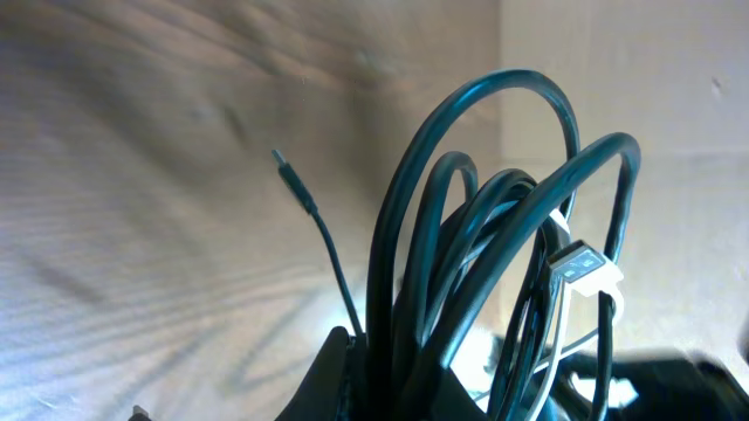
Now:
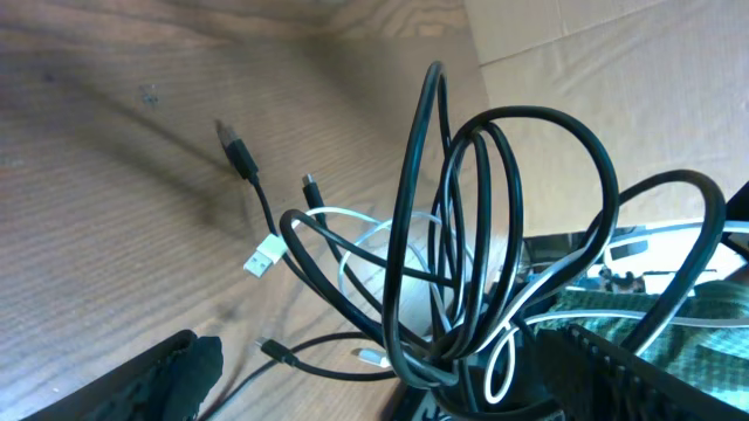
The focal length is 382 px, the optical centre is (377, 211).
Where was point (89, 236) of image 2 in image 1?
[89, 227]
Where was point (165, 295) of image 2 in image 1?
[141, 306]
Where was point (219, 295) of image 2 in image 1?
[193, 319]
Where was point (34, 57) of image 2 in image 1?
[106, 49]
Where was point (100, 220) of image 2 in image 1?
[106, 214]
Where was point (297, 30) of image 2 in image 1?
[348, 86]
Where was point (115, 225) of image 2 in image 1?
[118, 222]
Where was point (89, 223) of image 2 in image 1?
[94, 215]
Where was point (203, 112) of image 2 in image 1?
[239, 137]
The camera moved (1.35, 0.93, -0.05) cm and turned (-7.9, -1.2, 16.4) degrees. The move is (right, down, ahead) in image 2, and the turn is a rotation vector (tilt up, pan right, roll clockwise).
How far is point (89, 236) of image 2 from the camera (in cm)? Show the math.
In image 1: (89, 227)
Lens distortion: small
Corrected for the turn = (89, 227) rotated by (7.9, 1.2, -16.4) degrees = (113, 253)
Parallax in x = 113 - 89 = 24 px
Pixels from centre = 113 - 377 = -264 px
Depth = (focal length × move right - pixels from centre × move ahead) / parallax = (382 × 1.35 - (-264) × (-0.05)) / 24 = (515.7 - 13.2) / 24 = 502.5 / 24 = 20.9 cm
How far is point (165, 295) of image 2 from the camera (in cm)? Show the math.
In image 1: (141, 306)
Lens distortion: small
Corrected for the turn = (141, 306) rotated by (7.9, 1.2, -16.4) degrees = (187, 310)
Parallax in x = 187 - 165 = 22 px
Pixels from centre = 187 - 377 = -190 px
Depth = (focal length × move right - pixels from centre × move ahead) / parallax = (382 × 1.35 - (-190) × (-0.05)) / 22 = (515.7 - 9.5) / 22 = 506.2 / 22 = 23.0 cm
